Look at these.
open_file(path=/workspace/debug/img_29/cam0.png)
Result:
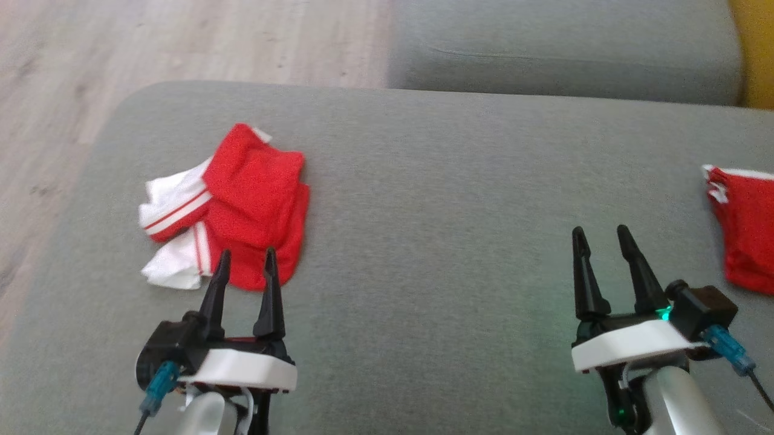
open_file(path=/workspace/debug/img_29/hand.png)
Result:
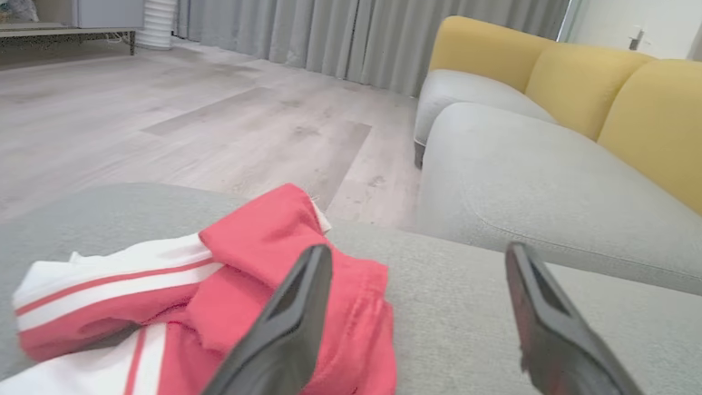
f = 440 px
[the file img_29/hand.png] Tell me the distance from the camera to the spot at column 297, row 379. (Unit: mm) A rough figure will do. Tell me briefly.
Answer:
It's about 83 mm away.
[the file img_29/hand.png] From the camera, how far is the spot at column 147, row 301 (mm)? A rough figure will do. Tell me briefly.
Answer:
Its depth is about 228 mm.
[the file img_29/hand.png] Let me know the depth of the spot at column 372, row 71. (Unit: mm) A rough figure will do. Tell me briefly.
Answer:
The depth is 3621 mm.
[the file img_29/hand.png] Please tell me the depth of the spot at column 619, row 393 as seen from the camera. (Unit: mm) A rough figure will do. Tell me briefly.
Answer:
It's about 60 mm away.
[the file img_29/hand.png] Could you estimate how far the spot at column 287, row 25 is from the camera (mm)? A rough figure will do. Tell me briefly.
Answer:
I'd estimate 3604 mm.
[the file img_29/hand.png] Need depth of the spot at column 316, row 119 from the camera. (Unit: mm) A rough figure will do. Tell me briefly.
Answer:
About 2268 mm from the camera.
